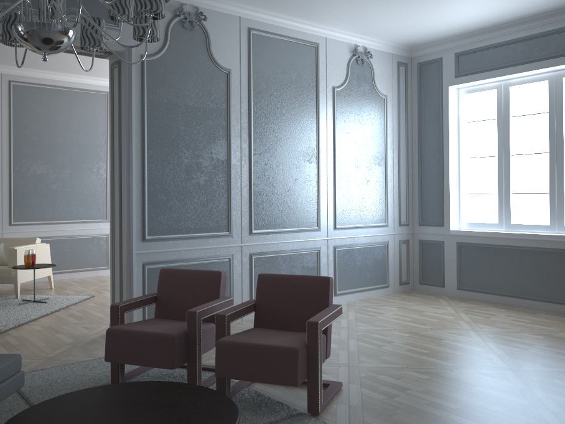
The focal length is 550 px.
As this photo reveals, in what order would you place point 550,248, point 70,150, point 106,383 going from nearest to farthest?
1. point 106,383
2. point 550,248
3. point 70,150

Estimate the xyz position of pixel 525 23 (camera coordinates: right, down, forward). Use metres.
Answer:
(2.32, -1.80, 5.16)

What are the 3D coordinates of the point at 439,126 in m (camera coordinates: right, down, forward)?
(1.72, -0.94, 5.98)

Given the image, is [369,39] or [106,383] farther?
[369,39]

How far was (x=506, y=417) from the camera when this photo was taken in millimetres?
2693

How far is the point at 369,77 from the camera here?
5821 millimetres

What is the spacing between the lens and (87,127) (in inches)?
300

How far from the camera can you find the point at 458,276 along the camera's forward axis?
584cm

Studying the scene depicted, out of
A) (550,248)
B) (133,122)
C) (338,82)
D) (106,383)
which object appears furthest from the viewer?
(338,82)

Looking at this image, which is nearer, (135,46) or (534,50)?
(135,46)

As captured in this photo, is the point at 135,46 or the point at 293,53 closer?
the point at 135,46

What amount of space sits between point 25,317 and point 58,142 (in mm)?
3089

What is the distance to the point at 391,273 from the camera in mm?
6077

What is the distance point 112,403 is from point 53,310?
11.1ft

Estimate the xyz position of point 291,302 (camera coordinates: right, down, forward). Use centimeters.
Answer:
(5, 51, 316)

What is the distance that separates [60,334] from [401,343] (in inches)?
105

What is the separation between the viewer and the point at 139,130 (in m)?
4.23

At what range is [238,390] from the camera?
10.0ft

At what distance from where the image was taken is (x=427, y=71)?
6079 mm

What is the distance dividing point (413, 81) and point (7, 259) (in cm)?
489

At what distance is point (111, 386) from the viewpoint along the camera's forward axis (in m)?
2.49

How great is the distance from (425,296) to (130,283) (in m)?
3.21

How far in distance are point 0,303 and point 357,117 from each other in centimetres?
413
